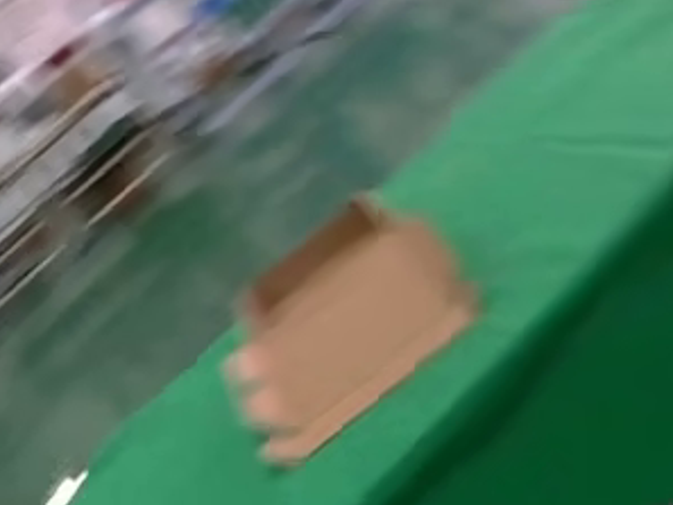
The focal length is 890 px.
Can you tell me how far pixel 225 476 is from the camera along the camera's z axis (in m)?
1.043

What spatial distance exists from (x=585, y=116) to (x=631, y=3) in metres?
0.281

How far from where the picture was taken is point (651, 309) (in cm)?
89.5

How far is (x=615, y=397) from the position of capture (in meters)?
0.888

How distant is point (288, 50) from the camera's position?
6618 millimetres

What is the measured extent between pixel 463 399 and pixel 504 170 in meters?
0.393

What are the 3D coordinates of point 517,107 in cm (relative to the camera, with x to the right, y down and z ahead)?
(26.1, -21.0, 127.9)

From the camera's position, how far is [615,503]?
0.891m

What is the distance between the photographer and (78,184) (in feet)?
21.539

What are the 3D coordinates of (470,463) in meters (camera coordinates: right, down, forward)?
(0.125, 0.196, 0.862)

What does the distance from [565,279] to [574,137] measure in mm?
272

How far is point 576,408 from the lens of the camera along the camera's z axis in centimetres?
88.1

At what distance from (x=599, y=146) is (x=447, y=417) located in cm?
39.2

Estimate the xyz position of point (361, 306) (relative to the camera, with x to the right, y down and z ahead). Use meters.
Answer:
(0.030, 0.064, 1.101)

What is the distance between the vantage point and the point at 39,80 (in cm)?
636.1

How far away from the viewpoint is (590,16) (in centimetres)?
135.2

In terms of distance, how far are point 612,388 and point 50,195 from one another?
616.3cm

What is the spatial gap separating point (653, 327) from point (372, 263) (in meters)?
0.375
